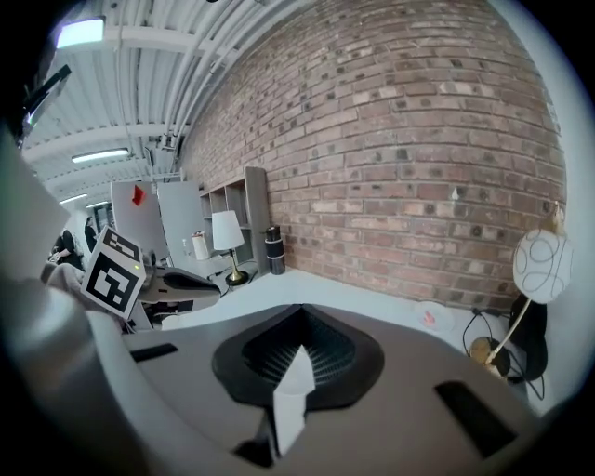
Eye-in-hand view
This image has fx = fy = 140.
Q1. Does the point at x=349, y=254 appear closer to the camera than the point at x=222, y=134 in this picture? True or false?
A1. true

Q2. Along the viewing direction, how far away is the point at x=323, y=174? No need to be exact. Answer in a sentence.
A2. Its depth is about 553 millimeters.

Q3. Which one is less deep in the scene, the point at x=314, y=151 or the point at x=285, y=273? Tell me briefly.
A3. the point at x=314, y=151

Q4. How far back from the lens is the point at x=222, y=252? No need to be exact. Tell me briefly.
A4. Roughly 1140 millimeters from the viewpoint.

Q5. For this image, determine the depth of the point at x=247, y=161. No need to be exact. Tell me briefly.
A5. Depth: 835 millimeters.

